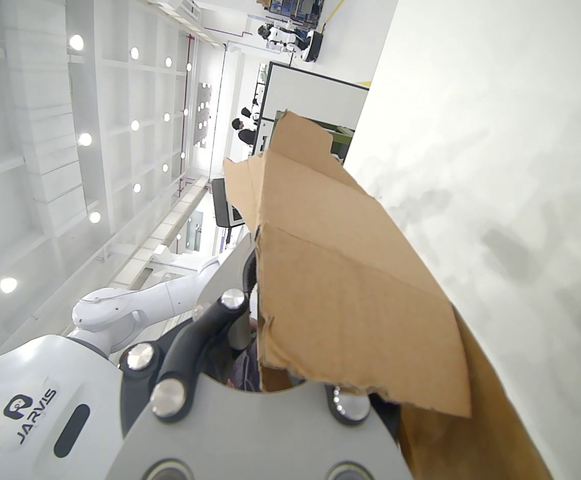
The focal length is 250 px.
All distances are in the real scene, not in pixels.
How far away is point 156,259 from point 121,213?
4.644 feet

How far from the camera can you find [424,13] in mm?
341

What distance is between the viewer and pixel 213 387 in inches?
2.42

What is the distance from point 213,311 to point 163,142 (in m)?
7.618

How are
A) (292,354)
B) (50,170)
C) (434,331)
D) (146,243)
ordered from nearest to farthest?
(292,354) → (434,331) → (50,170) → (146,243)

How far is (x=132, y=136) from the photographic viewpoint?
507.6 cm

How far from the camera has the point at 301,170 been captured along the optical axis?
0.129m

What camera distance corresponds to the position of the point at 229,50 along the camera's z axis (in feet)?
20.058

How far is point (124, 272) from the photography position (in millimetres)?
5106

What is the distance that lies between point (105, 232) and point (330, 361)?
6.381 meters

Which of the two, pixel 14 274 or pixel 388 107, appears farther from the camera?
pixel 14 274

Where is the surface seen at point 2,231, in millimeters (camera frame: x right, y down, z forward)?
(-4501, -122, 3155)

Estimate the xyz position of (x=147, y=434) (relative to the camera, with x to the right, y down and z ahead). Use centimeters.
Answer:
(-3.2, 4.4, 5.0)

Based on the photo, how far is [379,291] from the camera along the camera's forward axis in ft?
0.294

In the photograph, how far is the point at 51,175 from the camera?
3622 millimetres

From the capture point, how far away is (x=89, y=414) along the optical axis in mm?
327

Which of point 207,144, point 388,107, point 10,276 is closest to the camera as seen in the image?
point 388,107

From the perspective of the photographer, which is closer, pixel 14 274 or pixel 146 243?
pixel 14 274

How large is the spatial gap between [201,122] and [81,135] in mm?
3386

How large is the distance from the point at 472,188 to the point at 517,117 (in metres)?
0.068

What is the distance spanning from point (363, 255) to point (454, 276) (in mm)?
198

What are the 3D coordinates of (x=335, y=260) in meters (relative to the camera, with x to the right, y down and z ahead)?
(0.015, 0.008, 0.089)
